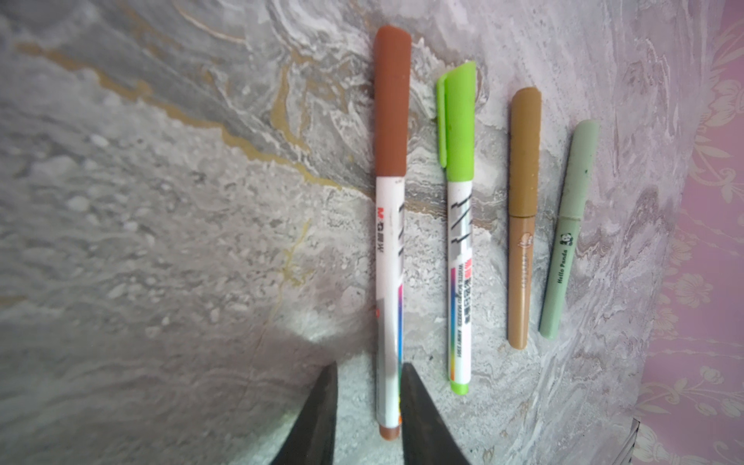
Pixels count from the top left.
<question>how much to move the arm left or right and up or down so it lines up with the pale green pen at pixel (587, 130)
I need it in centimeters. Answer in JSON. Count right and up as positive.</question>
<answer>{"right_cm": 13.8, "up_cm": 6.6}</answer>
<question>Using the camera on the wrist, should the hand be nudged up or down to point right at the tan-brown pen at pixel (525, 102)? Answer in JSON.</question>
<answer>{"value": "up"}</answer>
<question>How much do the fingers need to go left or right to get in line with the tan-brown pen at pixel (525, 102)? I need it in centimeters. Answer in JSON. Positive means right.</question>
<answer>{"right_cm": 7.4}</answer>
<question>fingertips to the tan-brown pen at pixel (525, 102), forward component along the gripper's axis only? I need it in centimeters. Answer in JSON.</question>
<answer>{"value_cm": 7.3}</answer>
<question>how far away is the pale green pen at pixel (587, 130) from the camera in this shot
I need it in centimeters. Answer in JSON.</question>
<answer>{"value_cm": 16.4}</answer>
